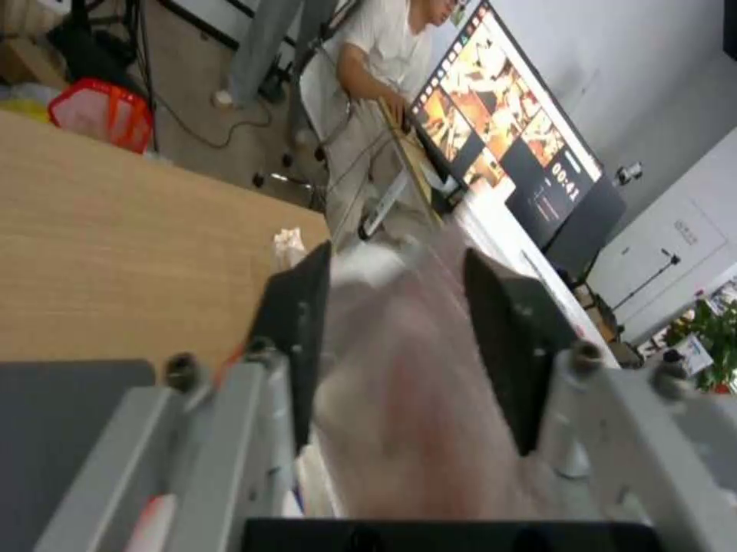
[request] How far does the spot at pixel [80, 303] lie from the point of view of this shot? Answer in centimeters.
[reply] It's roughly 41.5 cm from the lens.
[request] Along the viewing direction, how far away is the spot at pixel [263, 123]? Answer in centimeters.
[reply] Approximately 255.3 cm.
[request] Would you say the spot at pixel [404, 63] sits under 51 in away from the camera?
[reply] No
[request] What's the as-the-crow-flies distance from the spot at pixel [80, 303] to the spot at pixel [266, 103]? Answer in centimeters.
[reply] Straight line: 254.9 cm.
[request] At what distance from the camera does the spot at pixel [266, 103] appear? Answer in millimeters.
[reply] It's roughly 2731 mm from the lens.
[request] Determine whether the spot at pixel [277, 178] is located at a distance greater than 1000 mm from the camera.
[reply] Yes
